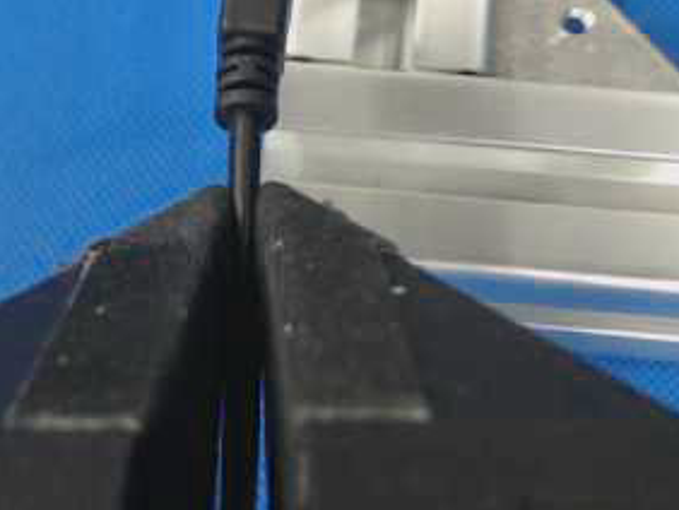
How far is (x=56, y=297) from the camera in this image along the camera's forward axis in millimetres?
111

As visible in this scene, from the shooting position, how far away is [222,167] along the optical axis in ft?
0.795

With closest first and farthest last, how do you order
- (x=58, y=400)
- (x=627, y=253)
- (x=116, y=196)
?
1. (x=58, y=400)
2. (x=627, y=253)
3. (x=116, y=196)

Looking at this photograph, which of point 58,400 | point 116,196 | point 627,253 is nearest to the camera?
point 58,400

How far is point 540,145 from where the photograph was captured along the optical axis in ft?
0.702

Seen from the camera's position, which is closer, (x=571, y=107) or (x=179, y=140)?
(x=571, y=107)

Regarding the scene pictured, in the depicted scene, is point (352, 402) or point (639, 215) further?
point (639, 215)

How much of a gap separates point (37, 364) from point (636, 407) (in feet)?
0.116

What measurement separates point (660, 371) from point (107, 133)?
91 millimetres

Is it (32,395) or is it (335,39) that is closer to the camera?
(32,395)

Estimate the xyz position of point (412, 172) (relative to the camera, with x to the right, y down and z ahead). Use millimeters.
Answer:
(10, -11, 216)

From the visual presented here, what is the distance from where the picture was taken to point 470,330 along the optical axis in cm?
10.3

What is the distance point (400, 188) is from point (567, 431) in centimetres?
13.3

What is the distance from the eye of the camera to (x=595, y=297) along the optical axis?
20.9cm

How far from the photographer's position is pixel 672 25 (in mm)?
252

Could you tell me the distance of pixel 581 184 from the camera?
0.707 ft

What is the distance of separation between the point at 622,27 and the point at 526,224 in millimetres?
38

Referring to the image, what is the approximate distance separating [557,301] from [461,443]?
13.1 cm

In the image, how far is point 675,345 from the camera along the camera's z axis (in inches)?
8.59

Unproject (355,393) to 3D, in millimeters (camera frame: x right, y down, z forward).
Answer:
(1, 8, 91)

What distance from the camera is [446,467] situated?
0.264 feet

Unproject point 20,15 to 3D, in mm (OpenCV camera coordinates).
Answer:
(-52, -39, 253)

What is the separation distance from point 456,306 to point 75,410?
0.032m
